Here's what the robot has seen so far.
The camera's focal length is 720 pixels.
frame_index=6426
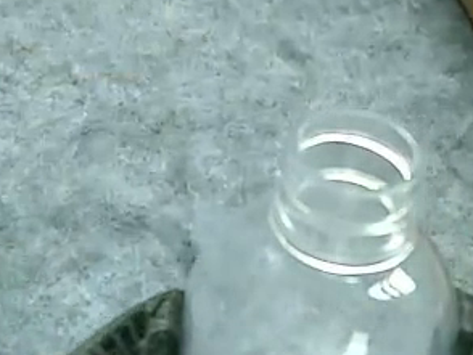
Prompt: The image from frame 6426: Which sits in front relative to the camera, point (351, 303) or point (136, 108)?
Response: point (351, 303)

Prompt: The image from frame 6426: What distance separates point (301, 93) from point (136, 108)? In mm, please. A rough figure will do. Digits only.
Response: 49

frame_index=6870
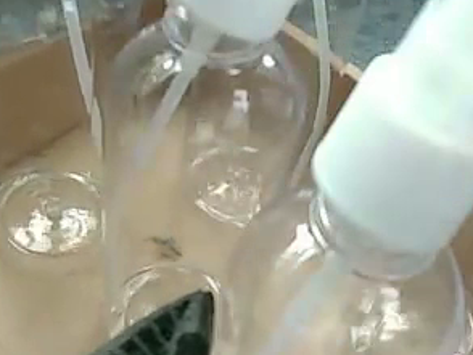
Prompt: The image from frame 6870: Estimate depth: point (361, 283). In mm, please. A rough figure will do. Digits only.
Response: 103

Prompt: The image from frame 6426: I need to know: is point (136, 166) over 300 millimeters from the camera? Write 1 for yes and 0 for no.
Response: 0

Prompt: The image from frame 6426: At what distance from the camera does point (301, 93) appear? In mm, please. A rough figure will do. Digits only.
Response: 215

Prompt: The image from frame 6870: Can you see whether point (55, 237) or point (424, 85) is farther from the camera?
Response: point (55, 237)

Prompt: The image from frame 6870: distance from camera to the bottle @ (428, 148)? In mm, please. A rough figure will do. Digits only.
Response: 89

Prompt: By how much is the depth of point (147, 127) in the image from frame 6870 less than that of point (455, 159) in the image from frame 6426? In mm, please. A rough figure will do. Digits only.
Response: 59

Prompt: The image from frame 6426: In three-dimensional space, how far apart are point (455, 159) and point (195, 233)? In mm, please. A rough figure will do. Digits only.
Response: 78

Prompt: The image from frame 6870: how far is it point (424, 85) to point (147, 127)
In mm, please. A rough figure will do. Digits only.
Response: 73

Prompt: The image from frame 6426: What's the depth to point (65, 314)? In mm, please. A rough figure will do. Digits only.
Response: 188

